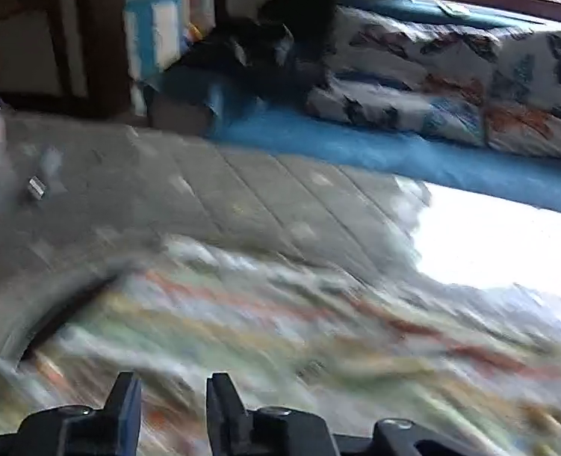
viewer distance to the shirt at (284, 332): 374 millimetres
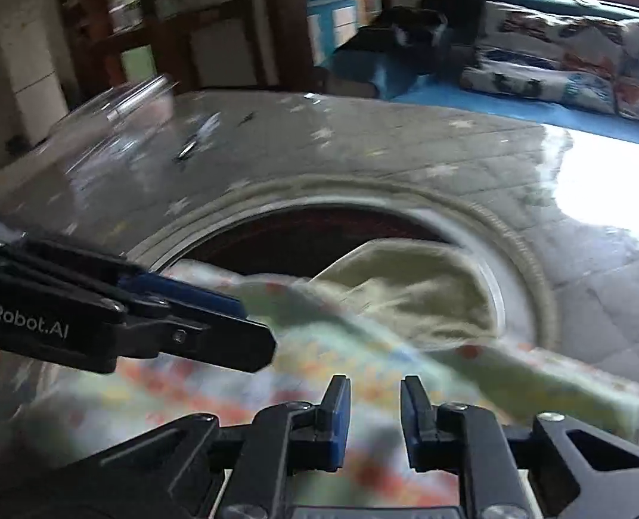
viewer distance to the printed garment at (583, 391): 147 millimetres
